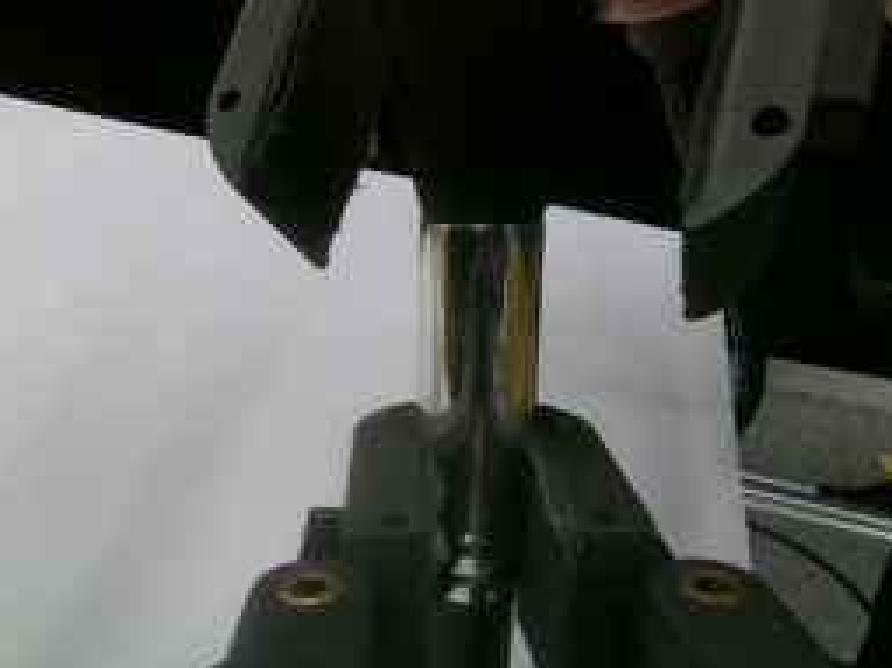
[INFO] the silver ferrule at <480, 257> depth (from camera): 3.2 inches
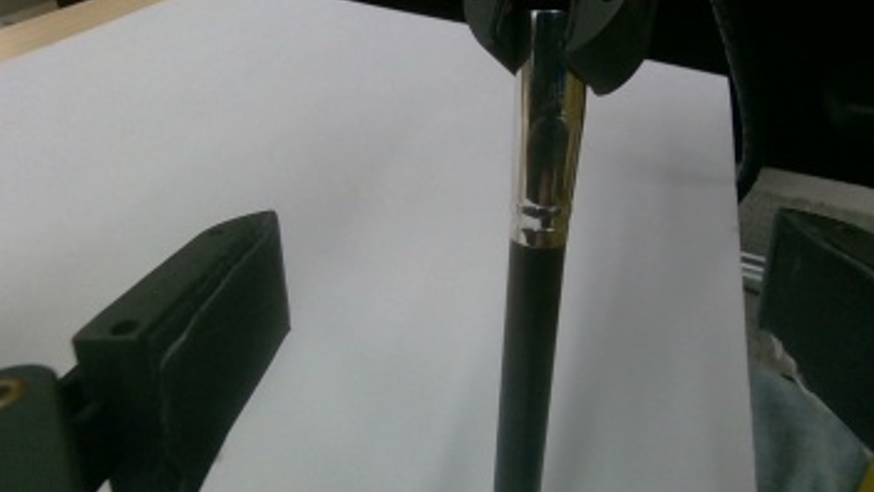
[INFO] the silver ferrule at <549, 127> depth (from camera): 3.8 inches
